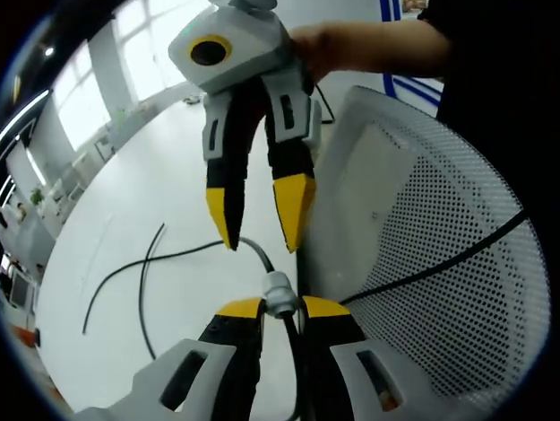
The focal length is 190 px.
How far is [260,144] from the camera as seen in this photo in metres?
0.531

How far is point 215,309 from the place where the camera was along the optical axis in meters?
0.242

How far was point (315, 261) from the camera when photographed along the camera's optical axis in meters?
0.278

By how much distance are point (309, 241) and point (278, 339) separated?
159 mm

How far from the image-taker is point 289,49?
0.315ft

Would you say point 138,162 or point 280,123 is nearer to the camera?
point 280,123

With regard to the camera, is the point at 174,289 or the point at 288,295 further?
the point at 174,289

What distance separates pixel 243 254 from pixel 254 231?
48 millimetres

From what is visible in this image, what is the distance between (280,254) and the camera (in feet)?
0.956

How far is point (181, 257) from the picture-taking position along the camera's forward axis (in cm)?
30.9

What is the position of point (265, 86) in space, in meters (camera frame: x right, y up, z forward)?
(-0.010, 0.089, 0.116)

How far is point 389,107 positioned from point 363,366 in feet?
0.705

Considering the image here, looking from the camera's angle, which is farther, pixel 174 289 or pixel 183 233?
pixel 183 233

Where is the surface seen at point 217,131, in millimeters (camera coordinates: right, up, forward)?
(-48, 60, 130)

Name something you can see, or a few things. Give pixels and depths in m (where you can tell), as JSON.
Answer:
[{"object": "gland", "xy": [280, 292], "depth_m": 0.114}, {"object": "cable", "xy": [171, 257]}]

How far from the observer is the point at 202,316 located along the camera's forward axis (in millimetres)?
234

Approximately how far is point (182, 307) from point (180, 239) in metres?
0.141

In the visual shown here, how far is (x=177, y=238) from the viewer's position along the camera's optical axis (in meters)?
0.340
